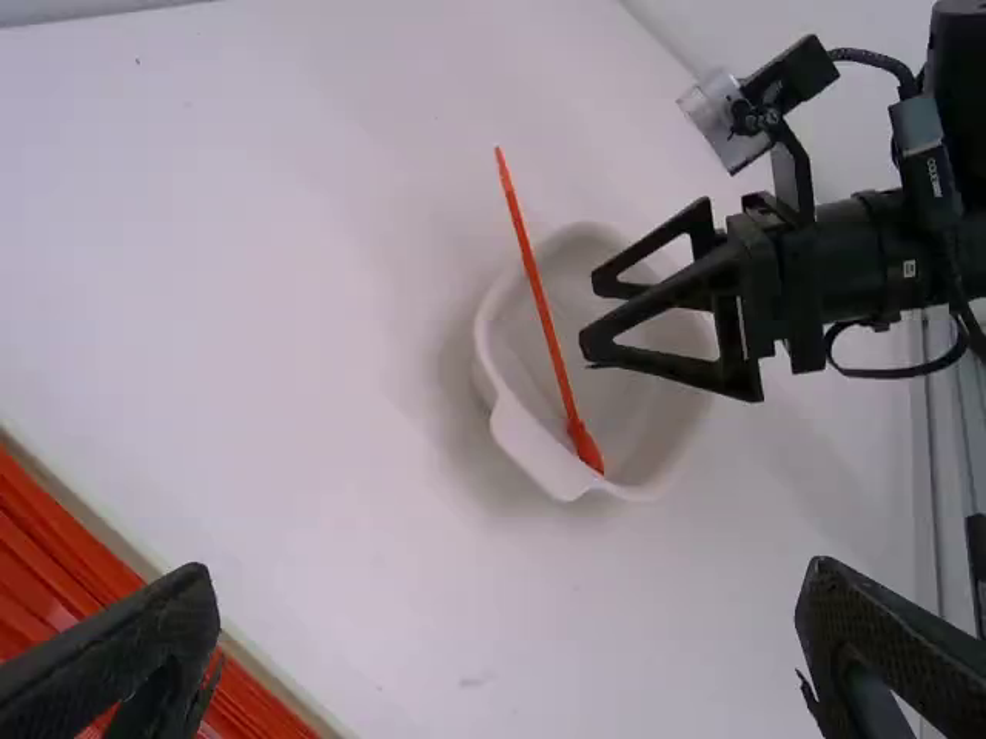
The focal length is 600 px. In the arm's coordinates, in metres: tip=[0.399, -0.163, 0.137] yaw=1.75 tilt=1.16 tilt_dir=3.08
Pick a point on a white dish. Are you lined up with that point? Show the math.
White dish: at (523, 445)
Where the gripper would land if it went straight down: (293, 719)
Gap right in the picture ≈ 0.080 m
Gap up in the picture ≈ 0.118 m
Picture right, in the arm's axes = (cos(yaw), sin(yaw)) = (cos(1.75), sin(1.75)) = (-0.178, 0.984)
Picture up, in the arm's axes = (-sin(yaw), cos(yaw)) = (-0.984, -0.178)
Move = gap right × picture right + gap up × picture up = 0.080 × (-0.178, 0.984) + 0.118 × (-0.984, -0.178) = (-0.130, 0.058) m
New position = tip + move = (0.399, -0.163) + (-0.130, 0.058) = (0.269, -0.105) m
Distance to move = √((-0.130)² + 0.058²) = 0.142 m
Lined up (within 0.02 m)? 0.142 ≥ 0.02, so no
